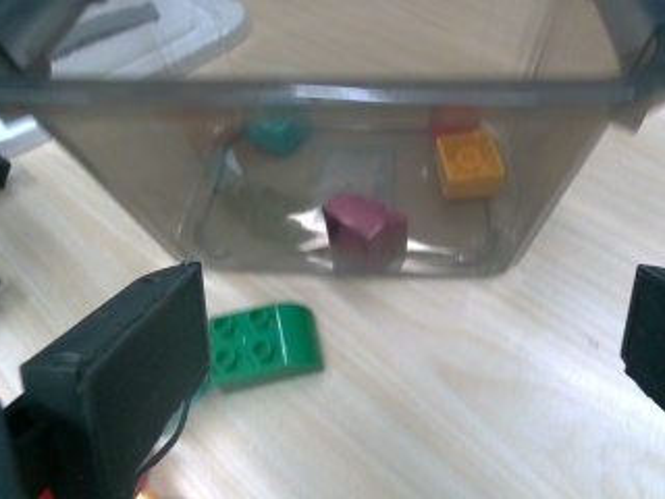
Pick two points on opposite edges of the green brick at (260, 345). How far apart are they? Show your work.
True size ≈ 3.4 cm
Endpoints: (252, 307), (269, 380)
Size in the image = √((269 − 252)² + (380 − 307)²) = 75 px
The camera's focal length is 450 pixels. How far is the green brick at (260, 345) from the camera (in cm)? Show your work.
Depth = focal length × true size ÷ size in the image = 450 × 3.4 ÷ 75 = 20.4 cm
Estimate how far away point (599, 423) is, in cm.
19.8
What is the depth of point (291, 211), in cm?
19.1
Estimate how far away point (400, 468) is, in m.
0.190
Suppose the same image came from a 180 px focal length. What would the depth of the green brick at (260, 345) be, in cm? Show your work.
Depth = focal length × true size ÷ size in the image = 180 × 3.4 ÷ 75 = 8.2 cm
